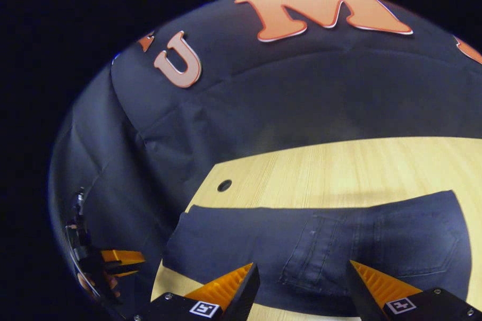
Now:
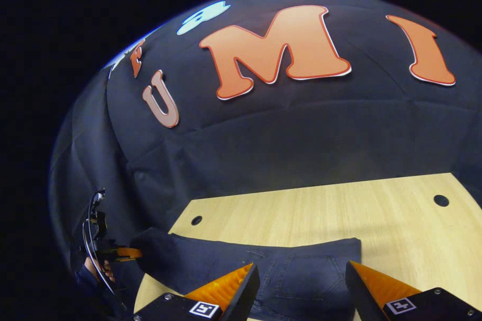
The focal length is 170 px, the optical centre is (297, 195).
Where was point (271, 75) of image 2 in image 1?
[329, 20]
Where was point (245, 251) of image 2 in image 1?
[307, 215]
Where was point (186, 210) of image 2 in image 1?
[209, 176]
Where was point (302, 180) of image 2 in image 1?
[357, 133]
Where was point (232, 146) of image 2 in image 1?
[273, 93]
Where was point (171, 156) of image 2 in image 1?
[190, 117]
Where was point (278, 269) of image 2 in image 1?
[366, 235]
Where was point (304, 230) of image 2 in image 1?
[373, 187]
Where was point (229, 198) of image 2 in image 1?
[264, 158]
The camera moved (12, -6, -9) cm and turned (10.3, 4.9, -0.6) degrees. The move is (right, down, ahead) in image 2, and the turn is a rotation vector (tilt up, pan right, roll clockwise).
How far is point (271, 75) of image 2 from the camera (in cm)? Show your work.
Match in image 1: (329, 20)
Lens distortion: too large to triangulate
Estimated depth ~ 32.0 cm
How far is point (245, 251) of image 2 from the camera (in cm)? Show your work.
Match in image 1: (307, 215)
Lens distortion: too large to triangulate
Estimated depth ~ 38.8 cm
